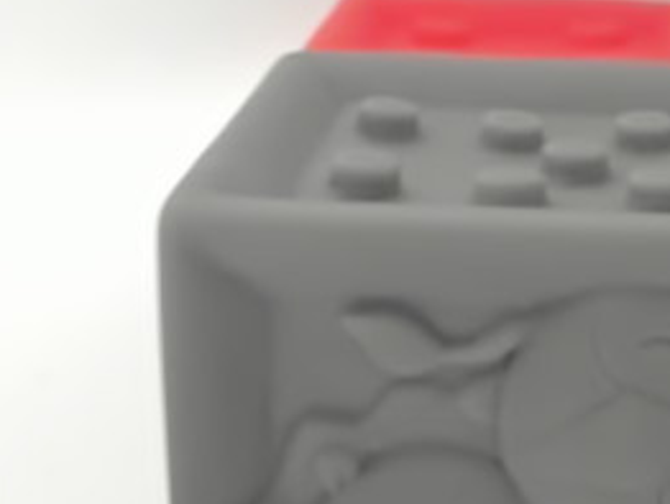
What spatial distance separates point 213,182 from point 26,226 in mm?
123

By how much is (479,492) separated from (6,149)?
132 mm

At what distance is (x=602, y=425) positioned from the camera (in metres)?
0.10

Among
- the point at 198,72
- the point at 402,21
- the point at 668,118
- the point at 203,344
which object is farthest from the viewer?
the point at 198,72

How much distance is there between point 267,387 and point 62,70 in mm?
119

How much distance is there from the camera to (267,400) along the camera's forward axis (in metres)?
0.10

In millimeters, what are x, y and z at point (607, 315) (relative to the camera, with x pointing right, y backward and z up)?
(21, -97, -5)

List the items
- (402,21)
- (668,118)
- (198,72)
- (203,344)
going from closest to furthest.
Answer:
1. (203,344)
2. (668,118)
3. (402,21)
4. (198,72)

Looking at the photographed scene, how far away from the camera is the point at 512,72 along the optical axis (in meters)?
0.14

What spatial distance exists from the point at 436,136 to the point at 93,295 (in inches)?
4.26

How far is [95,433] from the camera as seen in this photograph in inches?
9.03

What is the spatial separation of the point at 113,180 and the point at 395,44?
0.06 meters

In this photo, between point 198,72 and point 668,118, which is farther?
point 198,72

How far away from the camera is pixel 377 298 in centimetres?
10.0

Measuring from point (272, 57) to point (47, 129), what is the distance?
0.04m

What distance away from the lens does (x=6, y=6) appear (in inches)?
8.14

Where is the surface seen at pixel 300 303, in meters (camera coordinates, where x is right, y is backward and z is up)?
(-0.003, -0.100, -0.004)

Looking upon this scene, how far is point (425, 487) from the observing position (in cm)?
10.5

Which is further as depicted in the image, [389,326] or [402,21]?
[402,21]

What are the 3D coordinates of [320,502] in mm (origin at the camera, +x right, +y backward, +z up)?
(-1, -106, -20)

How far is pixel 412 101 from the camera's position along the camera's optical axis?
13.8cm

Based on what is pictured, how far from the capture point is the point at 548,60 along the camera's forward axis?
0.14 m
